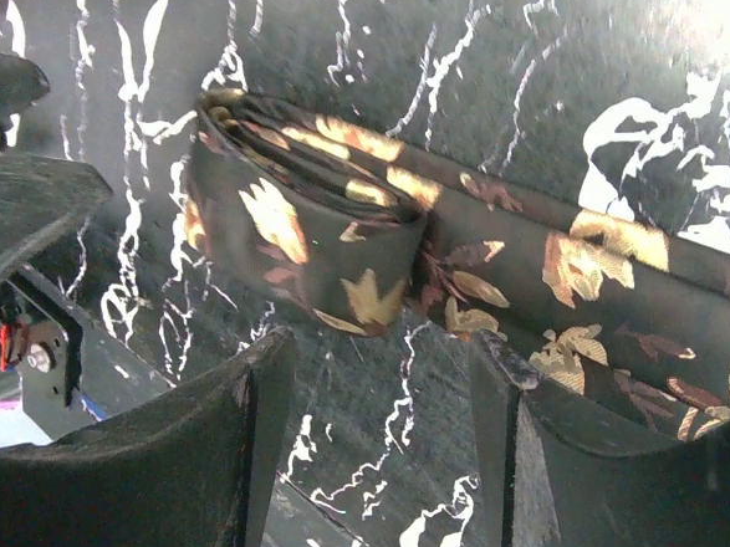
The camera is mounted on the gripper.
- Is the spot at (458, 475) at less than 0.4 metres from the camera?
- yes
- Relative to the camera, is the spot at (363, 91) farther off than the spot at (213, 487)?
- yes
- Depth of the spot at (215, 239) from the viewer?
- Approximately 0.180 metres.
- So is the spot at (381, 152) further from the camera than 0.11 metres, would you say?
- yes
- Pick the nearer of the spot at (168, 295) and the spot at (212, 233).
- The spot at (212, 233) is nearer the lens.
